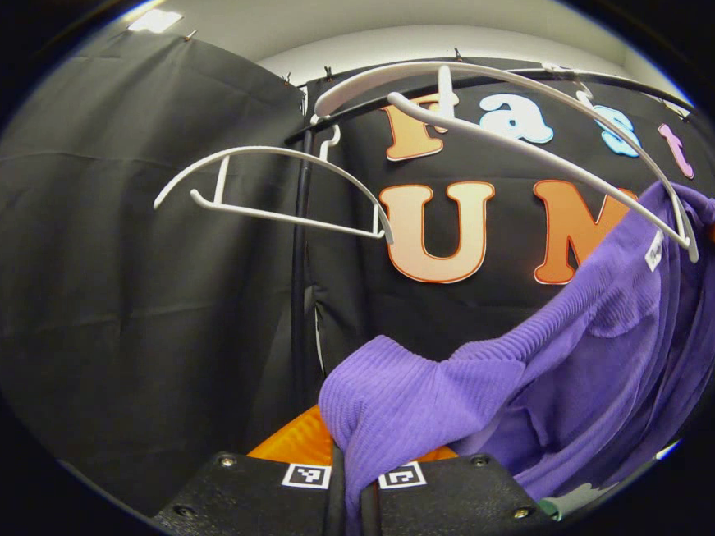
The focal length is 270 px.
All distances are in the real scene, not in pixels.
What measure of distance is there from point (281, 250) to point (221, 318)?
30.3cm

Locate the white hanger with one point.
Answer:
[552, 157]

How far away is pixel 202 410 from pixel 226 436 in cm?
12.0

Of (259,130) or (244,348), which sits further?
(259,130)

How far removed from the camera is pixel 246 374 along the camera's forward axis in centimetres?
58.3

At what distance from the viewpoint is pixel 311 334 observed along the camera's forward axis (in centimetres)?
81.6

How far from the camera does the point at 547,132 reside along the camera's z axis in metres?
0.520

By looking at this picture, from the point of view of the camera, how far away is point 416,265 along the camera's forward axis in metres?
0.732

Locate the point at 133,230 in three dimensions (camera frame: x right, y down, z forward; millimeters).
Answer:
(-461, -90, 388)

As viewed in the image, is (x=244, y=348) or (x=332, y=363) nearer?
(x=244, y=348)

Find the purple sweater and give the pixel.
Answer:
(594, 357)

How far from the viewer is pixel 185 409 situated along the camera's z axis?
0.410m

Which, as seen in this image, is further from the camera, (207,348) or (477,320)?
(477,320)

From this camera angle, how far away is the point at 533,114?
1.757 feet

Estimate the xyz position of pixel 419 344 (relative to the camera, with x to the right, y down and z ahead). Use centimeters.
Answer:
(18.5, 25.6, 73.1)

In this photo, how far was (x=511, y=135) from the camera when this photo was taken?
0.581 meters

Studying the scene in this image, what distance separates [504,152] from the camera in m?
0.592

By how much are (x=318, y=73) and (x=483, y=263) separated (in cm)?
117.6

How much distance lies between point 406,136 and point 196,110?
0.660 m
